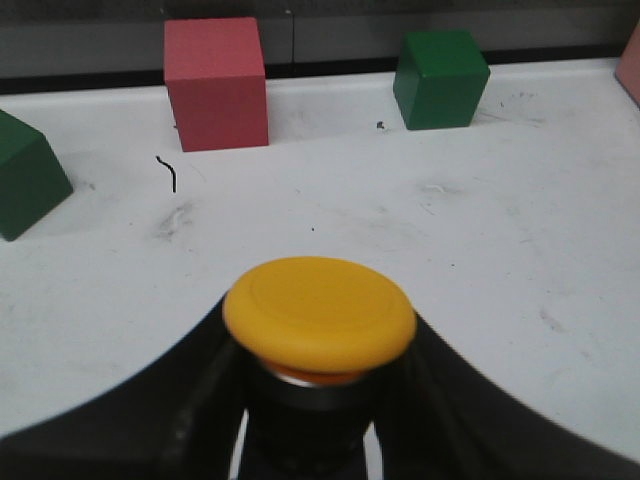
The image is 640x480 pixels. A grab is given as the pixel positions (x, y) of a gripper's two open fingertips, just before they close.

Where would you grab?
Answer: [[383, 62], [489, 117]]

